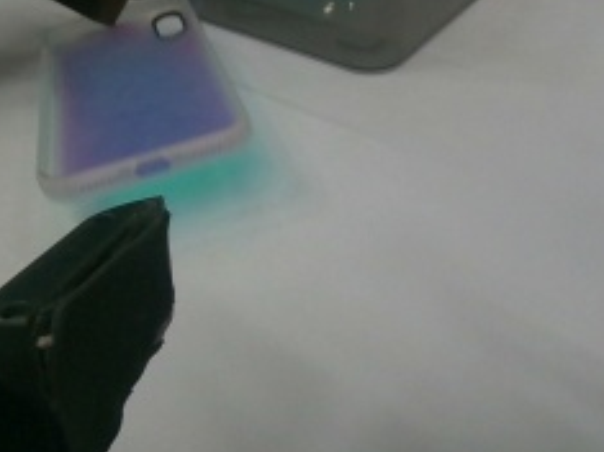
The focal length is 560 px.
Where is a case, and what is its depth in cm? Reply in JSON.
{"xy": [140, 96], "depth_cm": 23.0}
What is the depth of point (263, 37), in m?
0.311
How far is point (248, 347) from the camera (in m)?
0.172
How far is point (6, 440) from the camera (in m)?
0.063
